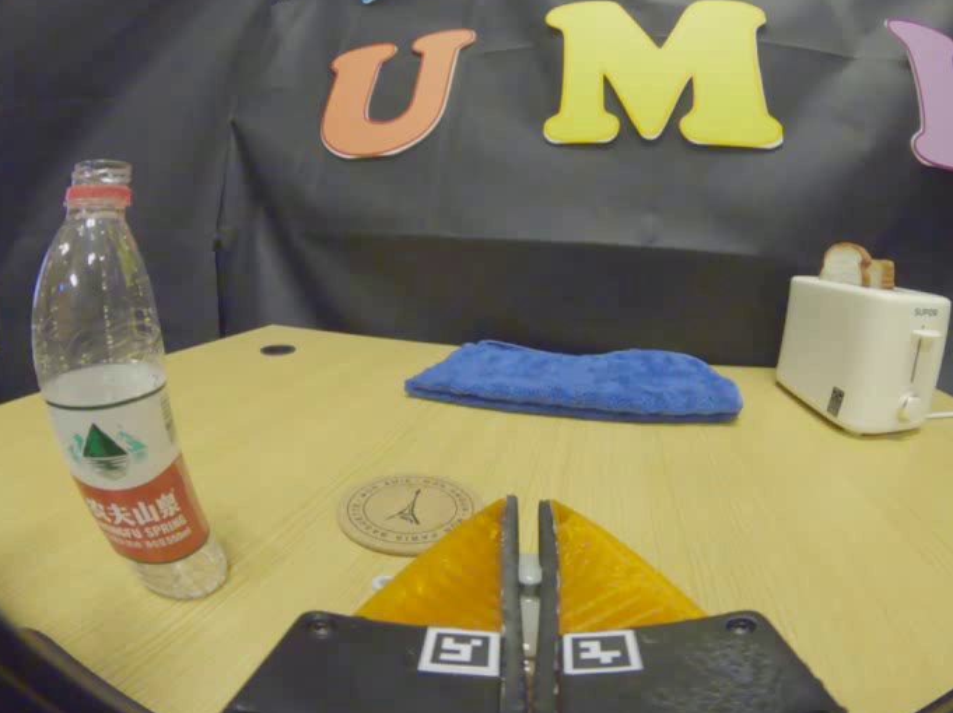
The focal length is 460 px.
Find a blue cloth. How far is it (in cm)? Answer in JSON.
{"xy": [644, 386], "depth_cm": 49.1}
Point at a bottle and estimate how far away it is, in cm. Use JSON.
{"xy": [133, 417], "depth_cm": 13.4}
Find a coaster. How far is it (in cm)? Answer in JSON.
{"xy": [400, 512], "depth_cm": 26.5}
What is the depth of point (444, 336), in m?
0.840
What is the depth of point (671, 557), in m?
0.229
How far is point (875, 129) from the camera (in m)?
0.474
